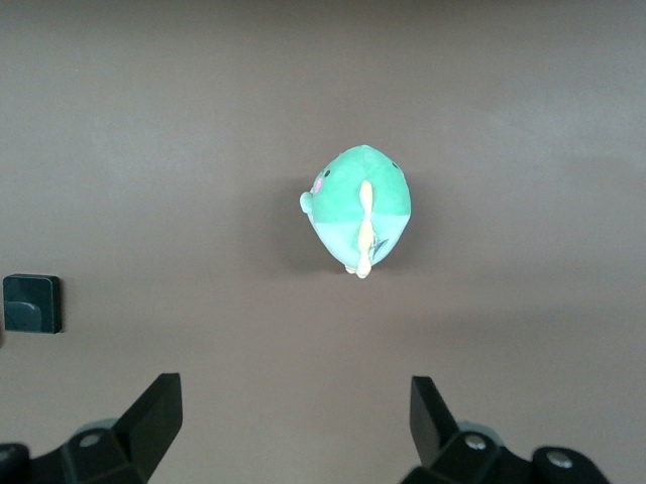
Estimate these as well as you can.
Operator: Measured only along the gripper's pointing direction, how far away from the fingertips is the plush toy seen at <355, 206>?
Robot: 0.217 metres.
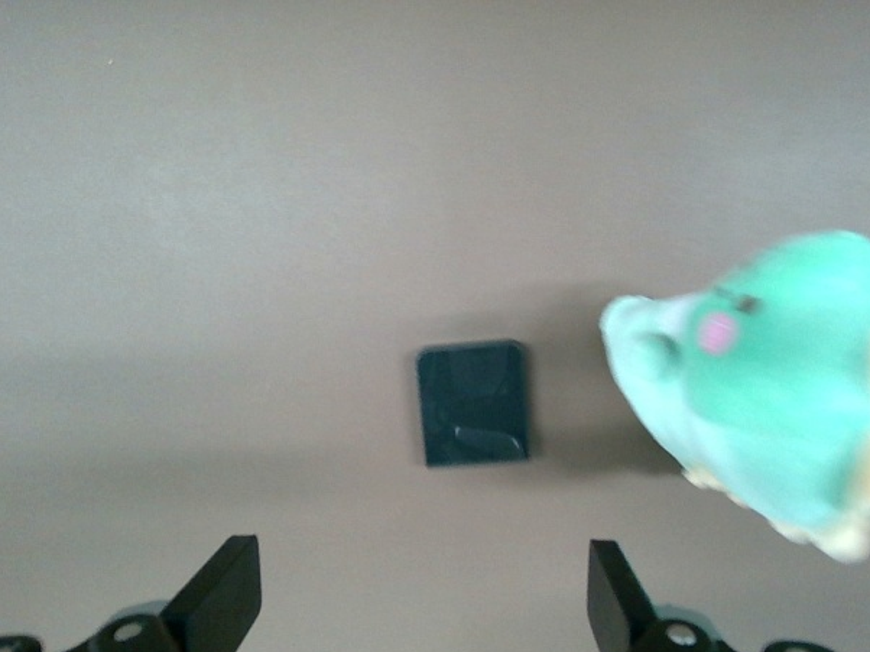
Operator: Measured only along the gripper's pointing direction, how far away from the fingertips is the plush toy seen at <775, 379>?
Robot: 0.052 metres.
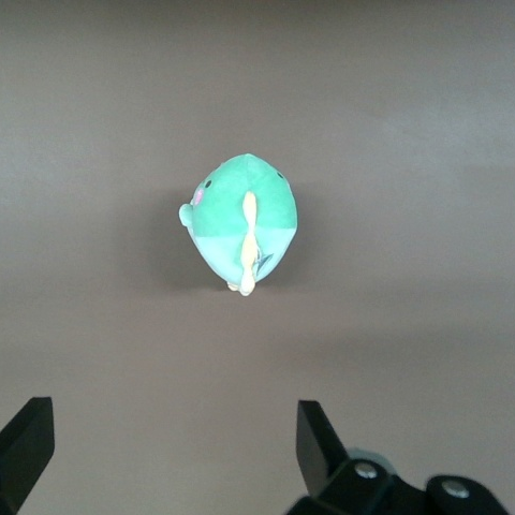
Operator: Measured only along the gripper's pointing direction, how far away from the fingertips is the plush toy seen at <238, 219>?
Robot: 0.217 metres.
